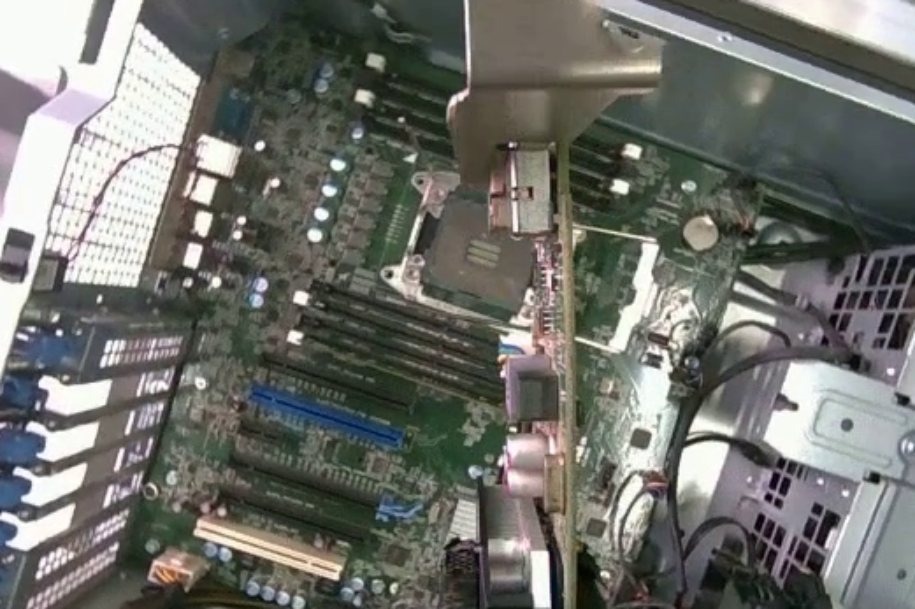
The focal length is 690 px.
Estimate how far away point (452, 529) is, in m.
0.40
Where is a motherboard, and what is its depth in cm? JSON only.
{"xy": [334, 432], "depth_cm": 39.8}
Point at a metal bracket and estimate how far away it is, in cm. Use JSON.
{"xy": [842, 423], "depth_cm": 32.3}
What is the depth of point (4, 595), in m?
0.29
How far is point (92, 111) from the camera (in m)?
0.25
